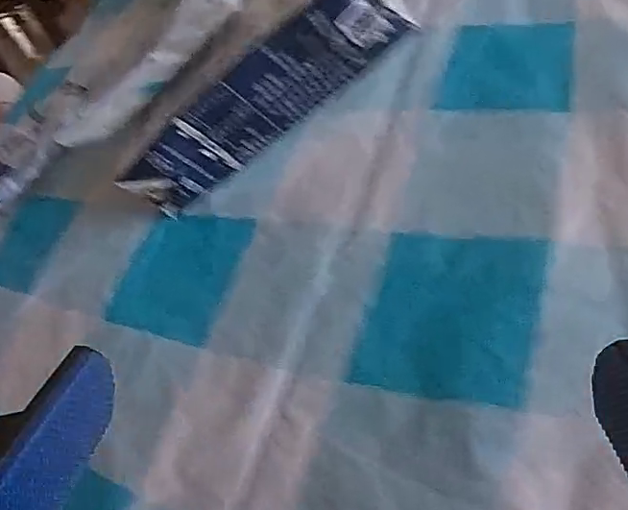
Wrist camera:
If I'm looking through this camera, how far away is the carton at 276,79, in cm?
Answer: 20.4 cm
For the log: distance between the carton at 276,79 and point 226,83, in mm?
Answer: 18 mm
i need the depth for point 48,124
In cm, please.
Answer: 30.8 cm
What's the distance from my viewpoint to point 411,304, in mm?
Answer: 181 mm
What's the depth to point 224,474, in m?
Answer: 0.174 m
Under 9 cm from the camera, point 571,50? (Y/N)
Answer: N
